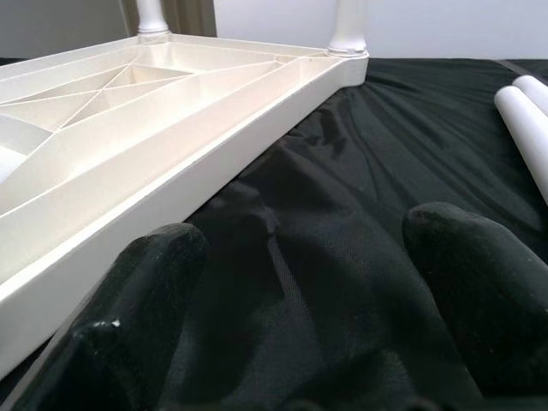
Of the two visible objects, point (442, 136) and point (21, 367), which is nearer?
point (21, 367)

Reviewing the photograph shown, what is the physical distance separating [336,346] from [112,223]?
3.52 inches

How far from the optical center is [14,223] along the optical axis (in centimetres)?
11.8

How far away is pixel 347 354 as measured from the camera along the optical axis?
11.2cm

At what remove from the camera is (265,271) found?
0.147 metres

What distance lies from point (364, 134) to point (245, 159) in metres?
0.111

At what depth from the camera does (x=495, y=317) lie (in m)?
0.063

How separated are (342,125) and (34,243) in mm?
230

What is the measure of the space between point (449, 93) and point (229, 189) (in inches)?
11.47

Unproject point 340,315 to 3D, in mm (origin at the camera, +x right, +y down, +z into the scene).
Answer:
(24, 41, 124)

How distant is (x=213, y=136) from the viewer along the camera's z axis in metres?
0.203

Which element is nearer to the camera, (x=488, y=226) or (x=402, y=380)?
(x=488, y=226)

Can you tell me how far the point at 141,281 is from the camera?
6.7 centimetres

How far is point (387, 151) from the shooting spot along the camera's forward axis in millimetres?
243

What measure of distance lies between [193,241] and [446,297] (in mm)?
63

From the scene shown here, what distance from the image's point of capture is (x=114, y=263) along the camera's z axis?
0.073 metres

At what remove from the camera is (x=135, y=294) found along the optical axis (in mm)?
64

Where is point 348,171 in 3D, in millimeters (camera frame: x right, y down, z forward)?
(47, -19, 220)

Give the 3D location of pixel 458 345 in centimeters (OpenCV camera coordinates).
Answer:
(4.1, 3.2, 7.6)

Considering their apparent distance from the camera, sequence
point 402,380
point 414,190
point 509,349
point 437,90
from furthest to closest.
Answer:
point 437,90 > point 414,190 > point 402,380 > point 509,349

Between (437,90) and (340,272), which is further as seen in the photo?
(437,90)

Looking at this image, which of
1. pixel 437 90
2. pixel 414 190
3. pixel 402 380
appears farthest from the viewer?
pixel 437 90

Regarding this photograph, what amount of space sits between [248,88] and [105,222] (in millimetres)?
155
